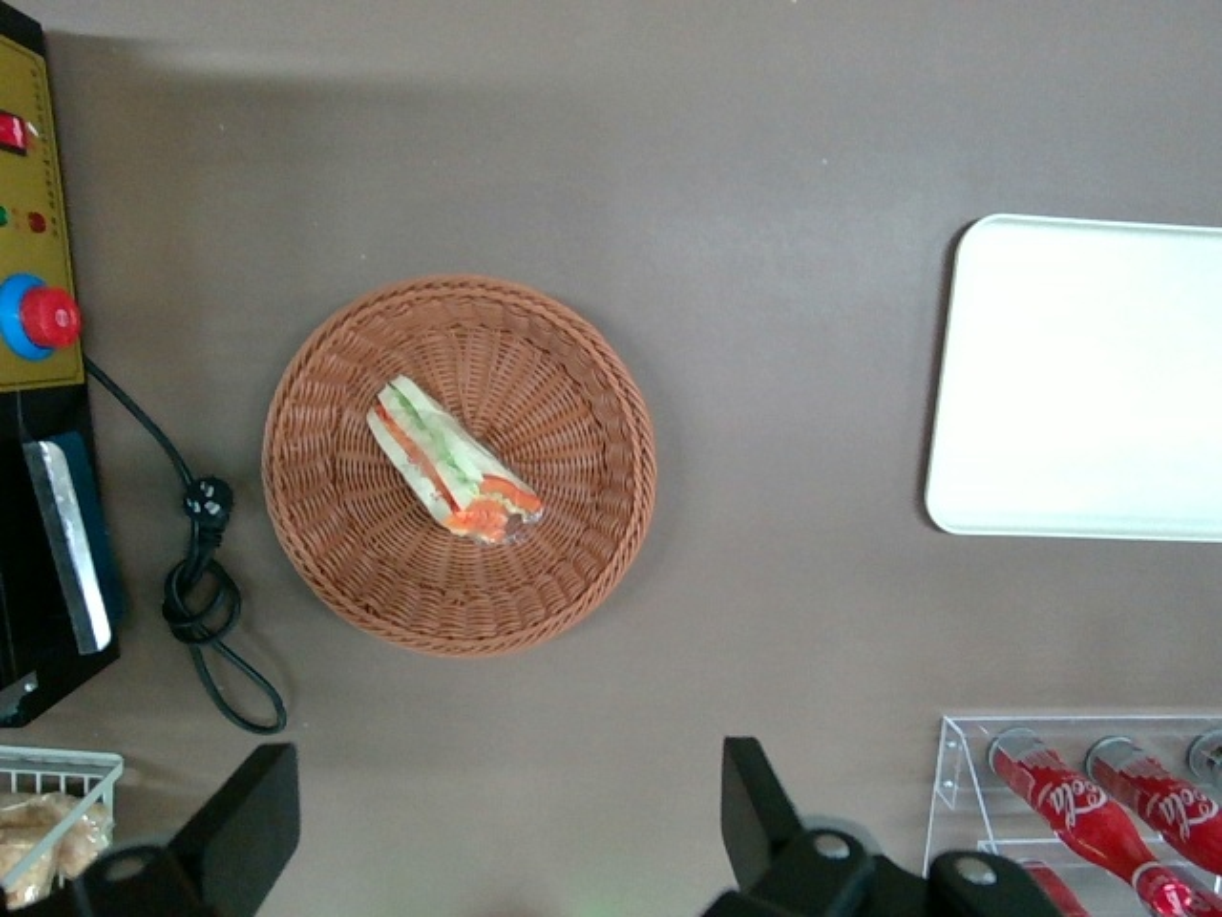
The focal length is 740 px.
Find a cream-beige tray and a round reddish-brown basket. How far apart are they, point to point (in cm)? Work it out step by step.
Cream-beige tray: pixel (1089, 381), depth ≈ 63.3 cm
Round reddish-brown basket: pixel (346, 554), depth ≈ 58.7 cm
Offset across the image ≈ 63.8 cm
Depth offset = 63.3 − 58.7 = 4.6 cm
Total distance = √(offset across the image² + depth offset²) = √(63.8² + 4.6²) = 64.0 cm
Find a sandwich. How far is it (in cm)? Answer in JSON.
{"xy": [457, 465], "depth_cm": 53.3}
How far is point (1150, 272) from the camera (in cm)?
62.1
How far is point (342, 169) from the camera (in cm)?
56.9
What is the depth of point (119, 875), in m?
0.098
